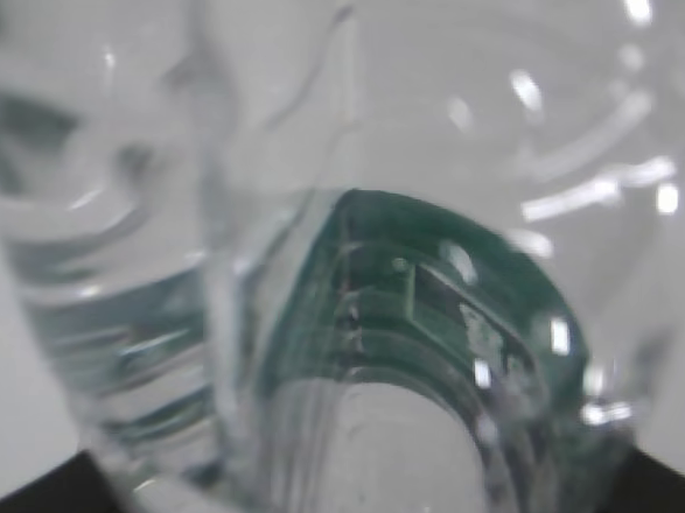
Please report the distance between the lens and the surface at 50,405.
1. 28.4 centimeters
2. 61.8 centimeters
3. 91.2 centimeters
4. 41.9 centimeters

4

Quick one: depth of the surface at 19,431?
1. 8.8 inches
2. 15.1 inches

2

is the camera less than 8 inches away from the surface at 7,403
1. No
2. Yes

1

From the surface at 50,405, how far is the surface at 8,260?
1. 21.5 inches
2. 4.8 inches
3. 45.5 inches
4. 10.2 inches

2

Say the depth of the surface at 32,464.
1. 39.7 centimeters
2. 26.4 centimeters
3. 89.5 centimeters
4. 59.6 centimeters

1

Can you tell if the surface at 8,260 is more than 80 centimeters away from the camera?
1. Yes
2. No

2

